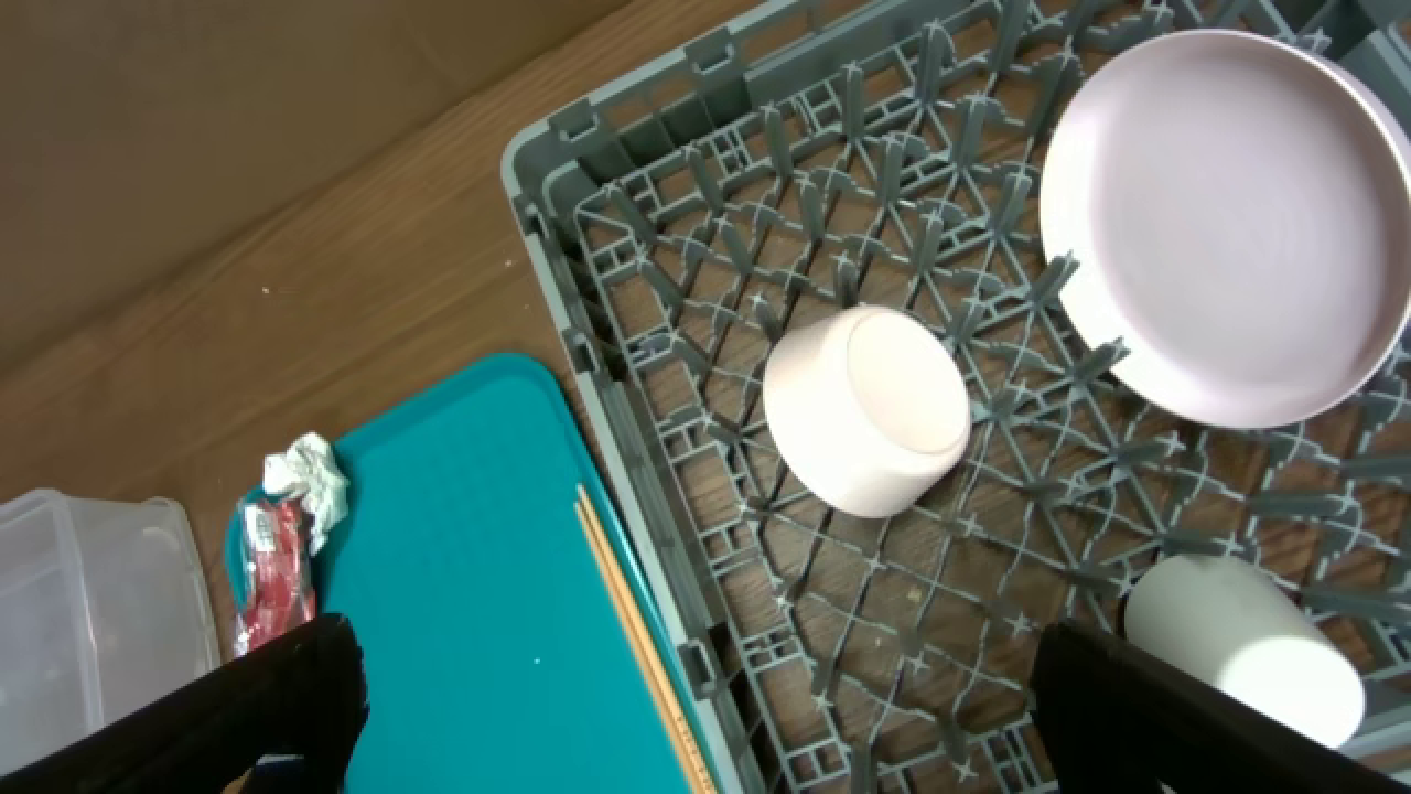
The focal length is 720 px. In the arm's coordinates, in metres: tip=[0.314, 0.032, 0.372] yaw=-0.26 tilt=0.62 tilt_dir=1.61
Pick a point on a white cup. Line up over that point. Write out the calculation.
White cup: at (865, 384)
Spot straight below the gripper: (824, 541)
Gap right in the picture ≈ 0.027 m
Gap up in the picture ≈ 0.082 m
Picture right, in the arm's axes = (cos(yaw), sin(yaw)) = (cos(-0.26), sin(-0.26)) = (0.966, -0.257)
Picture up, in the arm's axes = (-sin(yaw), cos(yaw)) = (0.257, 0.966)
Move = gap right × picture right + gap up × picture up = 0.027 × (0.966, -0.257) + 0.082 × (0.257, 0.966) = (0.047, 0.072) m
Goal = tip + move = (0.314, 0.032) + (0.047, 0.072) = (0.361, 0.104) m
Distance to move = √(0.047² + 0.072²) = 0.086 m
Lined up to begin with (within 0.02 m)? 0.086 ≥ 0.02, so no
